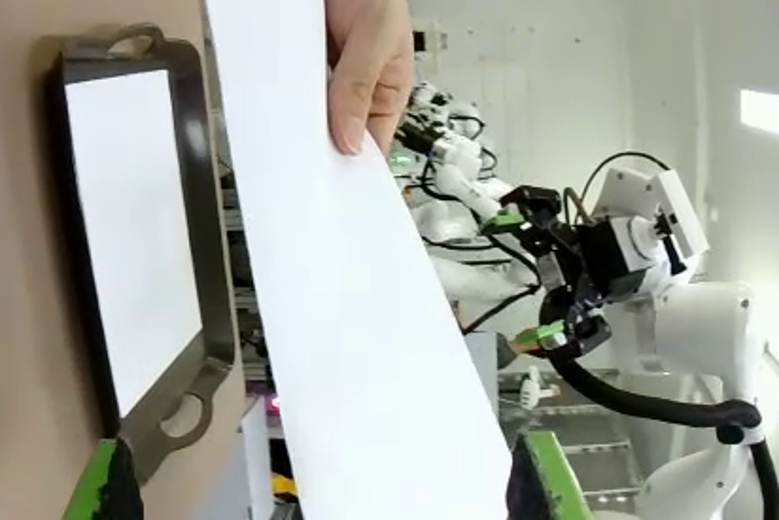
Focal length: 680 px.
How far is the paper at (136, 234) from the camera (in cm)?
66.6
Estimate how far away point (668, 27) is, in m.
3.735
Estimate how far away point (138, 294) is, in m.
0.637
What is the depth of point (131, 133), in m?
0.631
